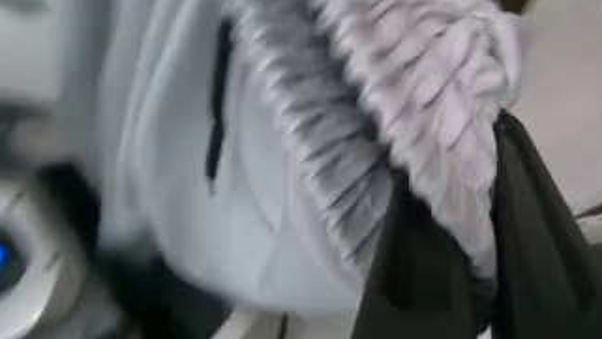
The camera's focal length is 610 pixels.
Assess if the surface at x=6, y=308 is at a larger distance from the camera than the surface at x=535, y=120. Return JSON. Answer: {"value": false}
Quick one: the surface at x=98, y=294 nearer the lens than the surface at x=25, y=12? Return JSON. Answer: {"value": true}
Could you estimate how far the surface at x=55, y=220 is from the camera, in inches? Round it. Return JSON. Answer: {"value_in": 21}
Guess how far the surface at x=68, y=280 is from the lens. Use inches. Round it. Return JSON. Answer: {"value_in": 21}
